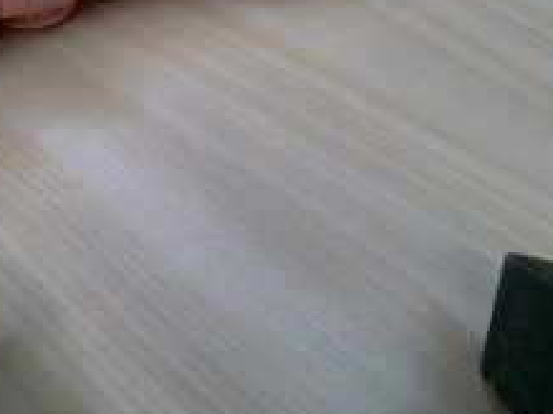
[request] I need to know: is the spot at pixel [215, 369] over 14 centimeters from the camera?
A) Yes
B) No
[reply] B
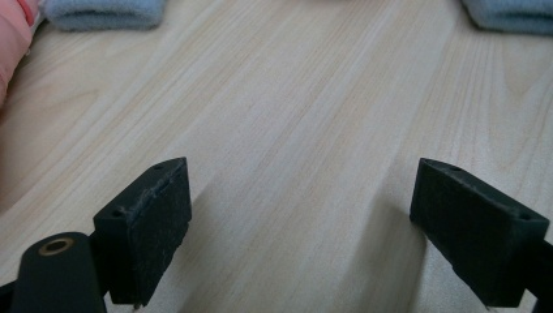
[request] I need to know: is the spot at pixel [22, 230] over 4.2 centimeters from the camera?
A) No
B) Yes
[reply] B
